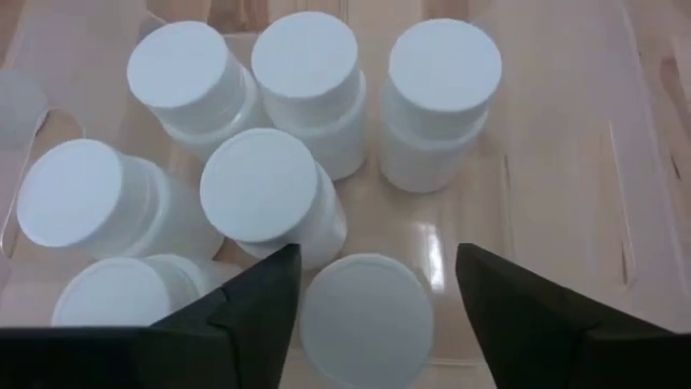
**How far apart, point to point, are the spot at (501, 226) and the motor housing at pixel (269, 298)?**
Not in view

**quick q: the bottle cap at pixel (365, 317) farther from cam than the spot at (178, 259)? Reply YES or NO.**
NO

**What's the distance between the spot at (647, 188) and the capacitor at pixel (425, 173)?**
No capacitor visible

